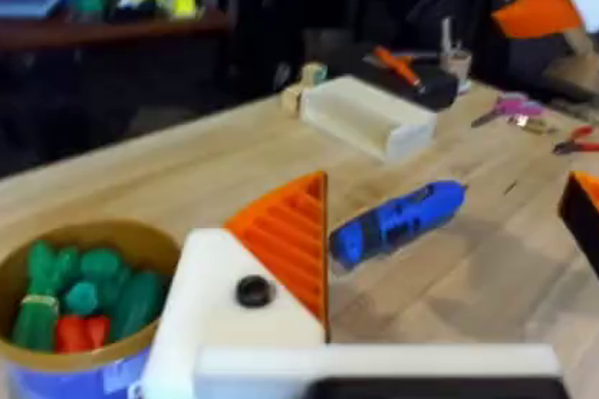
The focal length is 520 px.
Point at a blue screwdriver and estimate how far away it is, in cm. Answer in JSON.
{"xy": [389, 226], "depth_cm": 58.1}
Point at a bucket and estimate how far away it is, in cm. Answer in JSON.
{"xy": [86, 381], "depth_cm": 33.7}
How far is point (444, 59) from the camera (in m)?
1.123
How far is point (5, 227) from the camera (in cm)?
55.4
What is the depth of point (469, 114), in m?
0.984
